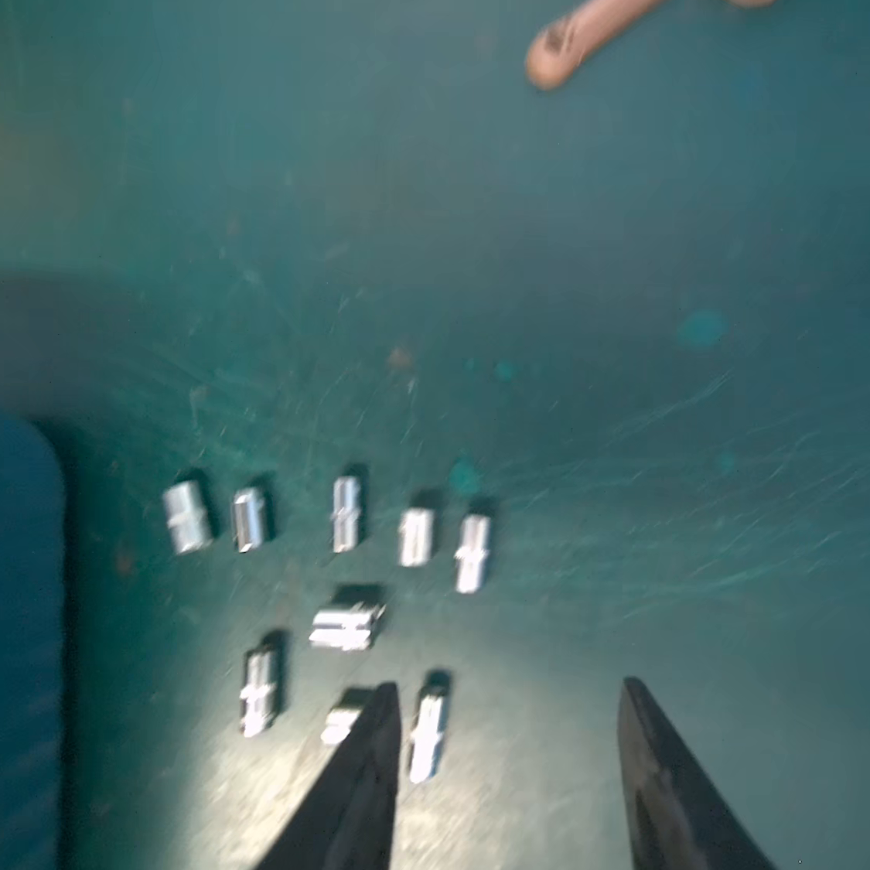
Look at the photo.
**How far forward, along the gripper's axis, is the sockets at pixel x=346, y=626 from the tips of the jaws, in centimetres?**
Approximately 9.0 centimetres.

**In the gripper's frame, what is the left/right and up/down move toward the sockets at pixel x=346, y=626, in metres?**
To center the sockets at pixel x=346, y=626 on the tool axis, the gripper moves 0.060 metres left and 0.066 metres down.

